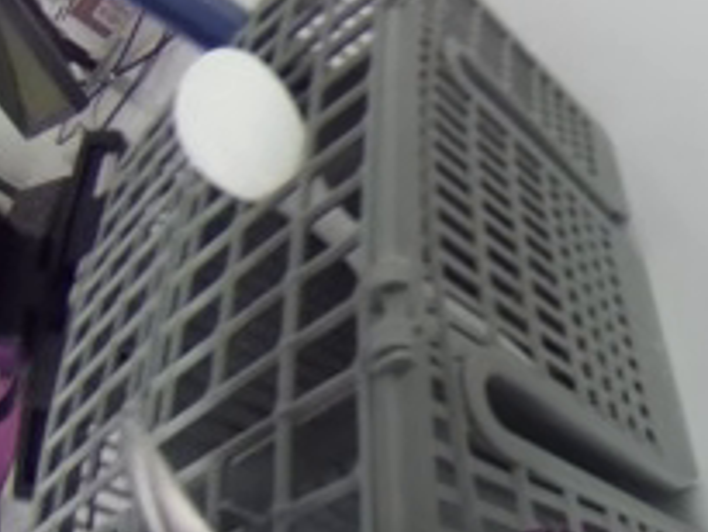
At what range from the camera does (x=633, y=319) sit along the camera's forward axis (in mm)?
203

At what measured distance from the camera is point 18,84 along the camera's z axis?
42.52 inches

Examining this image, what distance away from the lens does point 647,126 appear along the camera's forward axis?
0.27 metres

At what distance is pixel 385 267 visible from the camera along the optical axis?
4.43 inches

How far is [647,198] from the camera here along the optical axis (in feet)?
0.82

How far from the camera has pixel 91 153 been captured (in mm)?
346

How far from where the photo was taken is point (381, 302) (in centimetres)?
11.0
